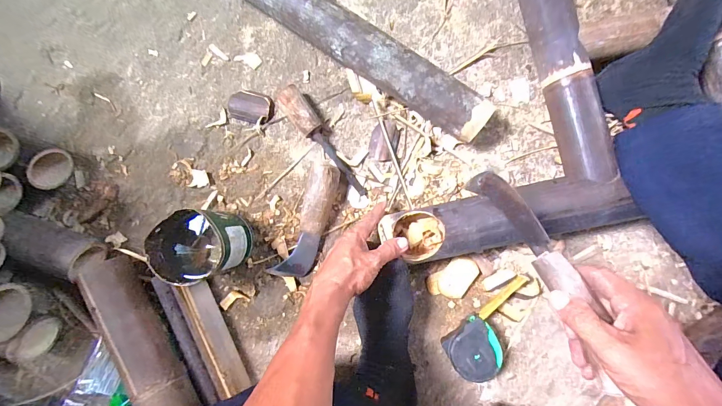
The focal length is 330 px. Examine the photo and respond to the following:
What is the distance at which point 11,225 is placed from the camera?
0.495 meters

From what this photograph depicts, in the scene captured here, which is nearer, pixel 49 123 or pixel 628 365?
pixel 628 365

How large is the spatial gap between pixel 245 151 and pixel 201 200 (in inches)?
4.36

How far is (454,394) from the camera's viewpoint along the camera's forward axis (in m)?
0.516

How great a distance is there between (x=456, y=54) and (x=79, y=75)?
2.105 feet

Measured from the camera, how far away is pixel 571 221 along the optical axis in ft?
1.496

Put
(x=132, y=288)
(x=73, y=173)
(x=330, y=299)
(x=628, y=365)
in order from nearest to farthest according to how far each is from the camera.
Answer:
1. (x=628, y=365)
2. (x=330, y=299)
3. (x=132, y=288)
4. (x=73, y=173)

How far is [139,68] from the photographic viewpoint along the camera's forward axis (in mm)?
566

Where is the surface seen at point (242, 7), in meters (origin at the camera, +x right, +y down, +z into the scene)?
(-0.203, -0.333, 0.568)

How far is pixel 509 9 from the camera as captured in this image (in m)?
0.552

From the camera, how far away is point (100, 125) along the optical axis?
0.561 metres

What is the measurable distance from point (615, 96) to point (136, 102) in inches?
30.00

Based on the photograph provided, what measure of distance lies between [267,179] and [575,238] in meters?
0.506

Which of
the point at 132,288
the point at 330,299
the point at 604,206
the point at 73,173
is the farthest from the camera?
the point at 73,173

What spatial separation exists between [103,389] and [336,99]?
58.6cm

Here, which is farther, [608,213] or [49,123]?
[49,123]

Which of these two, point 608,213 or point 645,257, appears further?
point 645,257

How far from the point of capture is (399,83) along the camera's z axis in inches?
19.05

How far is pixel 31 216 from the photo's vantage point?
20.94 inches

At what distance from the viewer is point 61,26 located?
0.568 m

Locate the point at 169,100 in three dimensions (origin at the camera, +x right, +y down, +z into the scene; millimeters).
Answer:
(-322, -173, 559)

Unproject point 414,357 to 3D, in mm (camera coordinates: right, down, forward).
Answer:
(83, 242, 522)

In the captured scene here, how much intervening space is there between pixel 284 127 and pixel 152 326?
0.365 metres
